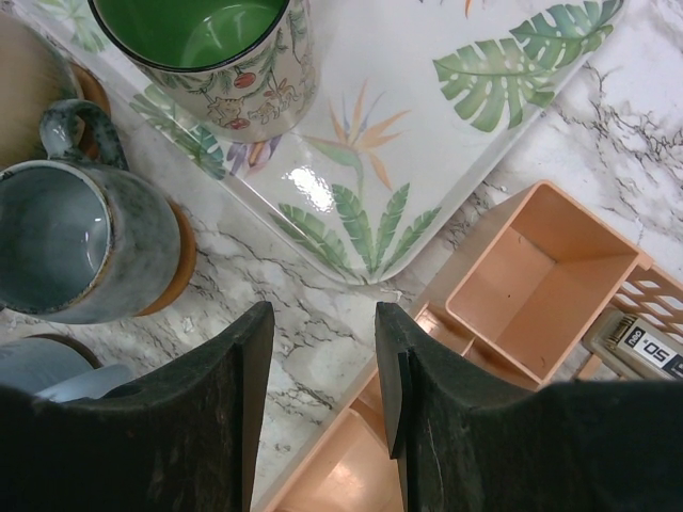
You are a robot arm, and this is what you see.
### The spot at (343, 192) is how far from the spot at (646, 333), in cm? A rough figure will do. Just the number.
21

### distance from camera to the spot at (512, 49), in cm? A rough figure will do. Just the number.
30

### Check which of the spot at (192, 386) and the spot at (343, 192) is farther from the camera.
spot at (343, 192)

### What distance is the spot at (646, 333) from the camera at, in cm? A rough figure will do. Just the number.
25

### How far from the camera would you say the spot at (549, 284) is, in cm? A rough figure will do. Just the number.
28

